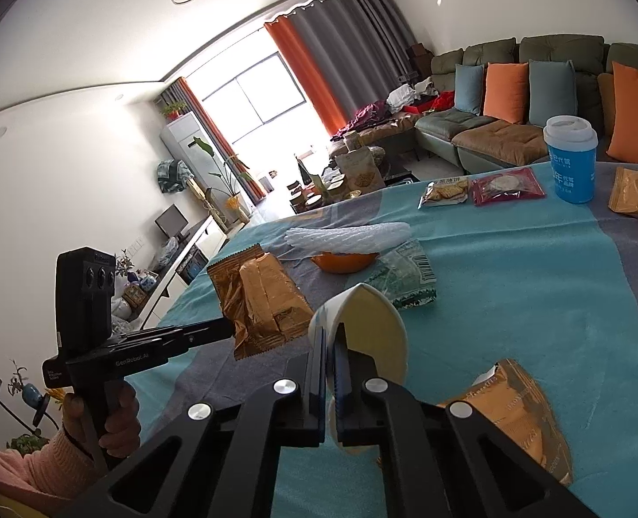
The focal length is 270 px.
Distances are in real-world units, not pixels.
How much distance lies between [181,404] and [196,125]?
362.9 centimetres

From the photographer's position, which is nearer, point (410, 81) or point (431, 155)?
point (431, 155)

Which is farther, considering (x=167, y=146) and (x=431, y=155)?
(x=167, y=146)

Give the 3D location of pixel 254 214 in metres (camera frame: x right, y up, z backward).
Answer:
(-0.843, 0.579, -3.443)

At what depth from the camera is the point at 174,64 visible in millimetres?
2423

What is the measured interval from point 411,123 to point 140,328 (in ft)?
8.57

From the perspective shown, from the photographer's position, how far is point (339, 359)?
0.305 ft

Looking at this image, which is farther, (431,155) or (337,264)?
(431,155)

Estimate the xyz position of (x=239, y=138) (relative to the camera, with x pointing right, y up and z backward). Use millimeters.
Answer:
(-1206, 1817, -3710)

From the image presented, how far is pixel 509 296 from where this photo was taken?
0.493 feet

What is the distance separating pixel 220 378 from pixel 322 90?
3.57 metres

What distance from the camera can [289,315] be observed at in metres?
0.20

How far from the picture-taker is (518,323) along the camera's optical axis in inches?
5.22

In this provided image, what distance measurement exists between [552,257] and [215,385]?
0.31 metres

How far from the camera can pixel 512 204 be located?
0.21 m

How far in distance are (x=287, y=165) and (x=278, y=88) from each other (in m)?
1.23

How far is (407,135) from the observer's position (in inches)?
80.39

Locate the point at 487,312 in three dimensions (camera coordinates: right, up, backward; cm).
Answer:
(11.1, -3.5, -15.2)

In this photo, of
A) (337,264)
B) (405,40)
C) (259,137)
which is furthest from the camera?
(259,137)

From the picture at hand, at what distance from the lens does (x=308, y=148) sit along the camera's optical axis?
12.847 feet

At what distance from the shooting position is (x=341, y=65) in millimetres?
2807

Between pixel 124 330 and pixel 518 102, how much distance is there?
2860 mm

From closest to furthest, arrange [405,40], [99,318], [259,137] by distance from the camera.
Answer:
[99,318] < [405,40] < [259,137]
